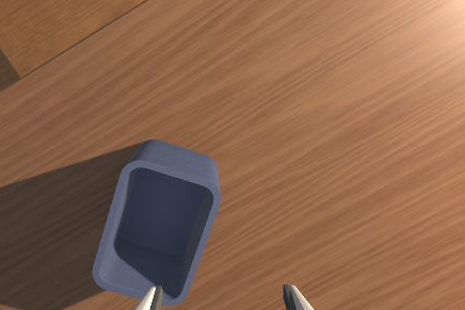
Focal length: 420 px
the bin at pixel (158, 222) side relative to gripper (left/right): left
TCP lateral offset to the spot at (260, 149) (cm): right: 4
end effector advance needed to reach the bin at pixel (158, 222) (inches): 9
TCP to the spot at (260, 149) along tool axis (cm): 24
